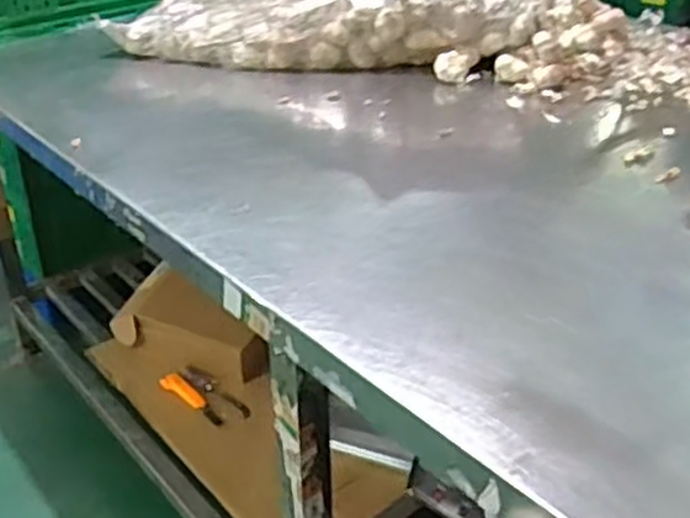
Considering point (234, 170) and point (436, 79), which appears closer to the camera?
point (234, 170)

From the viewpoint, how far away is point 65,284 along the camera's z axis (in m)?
2.057

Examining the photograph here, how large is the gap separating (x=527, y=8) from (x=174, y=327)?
0.936 meters

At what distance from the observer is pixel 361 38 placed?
5.020 ft

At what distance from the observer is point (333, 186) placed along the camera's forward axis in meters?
1.137

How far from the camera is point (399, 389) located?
0.770m

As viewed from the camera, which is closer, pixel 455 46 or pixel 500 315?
pixel 500 315

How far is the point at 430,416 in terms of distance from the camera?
2.419ft

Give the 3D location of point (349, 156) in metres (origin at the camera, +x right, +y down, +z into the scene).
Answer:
(0.007, -0.163, 1.288)

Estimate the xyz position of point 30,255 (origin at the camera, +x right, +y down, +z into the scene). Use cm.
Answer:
(-77.7, -0.7, 197.5)

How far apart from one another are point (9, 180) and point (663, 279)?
1543mm

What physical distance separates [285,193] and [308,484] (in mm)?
384

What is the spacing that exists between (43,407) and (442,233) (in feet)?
4.019

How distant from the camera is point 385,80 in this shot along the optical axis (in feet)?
5.033

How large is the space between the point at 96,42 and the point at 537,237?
1.143 m

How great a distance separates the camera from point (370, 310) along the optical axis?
2.900 ft

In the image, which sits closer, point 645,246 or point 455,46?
point 645,246

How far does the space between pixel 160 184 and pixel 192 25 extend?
588 mm

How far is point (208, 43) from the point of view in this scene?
1582 millimetres

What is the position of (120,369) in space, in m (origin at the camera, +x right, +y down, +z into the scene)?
(-0.475, 0.233, 1.709)

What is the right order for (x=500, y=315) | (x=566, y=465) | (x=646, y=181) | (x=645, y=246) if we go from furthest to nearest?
(x=646, y=181), (x=645, y=246), (x=500, y=315), (x=566, y=465)

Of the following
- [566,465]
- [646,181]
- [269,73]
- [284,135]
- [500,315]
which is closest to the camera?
[566,465]

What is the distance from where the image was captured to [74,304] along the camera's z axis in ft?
6.517
